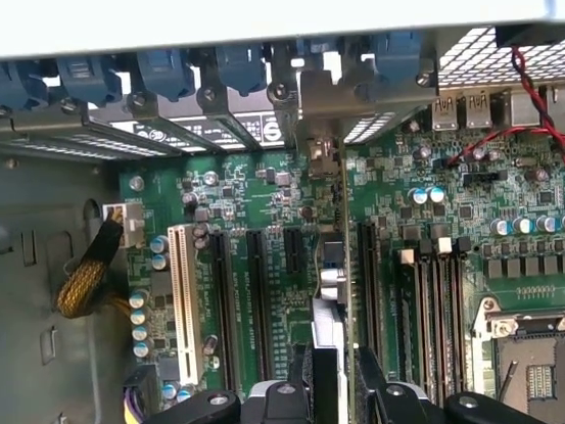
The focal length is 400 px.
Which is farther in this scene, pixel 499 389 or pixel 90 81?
pixel 499 389

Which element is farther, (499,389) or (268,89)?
(499,389)

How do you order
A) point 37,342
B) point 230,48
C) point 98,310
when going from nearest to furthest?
1. point 230,48
2. point 37,342
3. point 98,310

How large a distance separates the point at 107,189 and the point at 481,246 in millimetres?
214

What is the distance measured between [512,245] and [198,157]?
0.184 m

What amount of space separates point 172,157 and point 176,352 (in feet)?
0.365

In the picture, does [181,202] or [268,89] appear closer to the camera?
[268,89]

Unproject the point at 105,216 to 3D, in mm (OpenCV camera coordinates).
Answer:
(-88, 2, 205)

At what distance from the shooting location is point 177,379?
22.9 cm

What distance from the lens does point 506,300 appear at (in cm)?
22.4

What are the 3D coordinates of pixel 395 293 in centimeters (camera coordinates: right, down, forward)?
(6.4, 4.6, 22.6)

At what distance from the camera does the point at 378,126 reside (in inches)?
6.08

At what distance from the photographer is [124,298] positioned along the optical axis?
0.754 ft

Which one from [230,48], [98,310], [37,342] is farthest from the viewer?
[98,310]

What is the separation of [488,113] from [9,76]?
20.4cm

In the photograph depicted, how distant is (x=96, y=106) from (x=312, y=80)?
6.6cm

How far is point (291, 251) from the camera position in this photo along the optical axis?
21.9cm

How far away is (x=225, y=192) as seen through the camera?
0.226m

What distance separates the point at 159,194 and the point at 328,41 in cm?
15.2

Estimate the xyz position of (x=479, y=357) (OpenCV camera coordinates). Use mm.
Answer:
(113, 83, 224)

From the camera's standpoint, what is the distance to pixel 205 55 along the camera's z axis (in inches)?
4.32

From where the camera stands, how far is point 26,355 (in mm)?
160

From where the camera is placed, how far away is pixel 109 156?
0.673 ft
